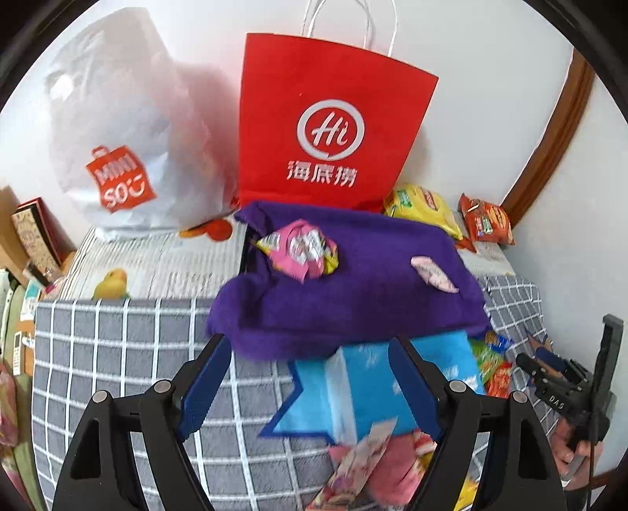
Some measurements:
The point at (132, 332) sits 20.6 cm from the camera.
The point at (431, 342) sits 20.8 cm from the camera.
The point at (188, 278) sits 27.3 cm from the camera.
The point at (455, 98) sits 29.2 cm from the camera.
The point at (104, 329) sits 19.5 cm from the camera.
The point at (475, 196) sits 49.0 cm from the camera.
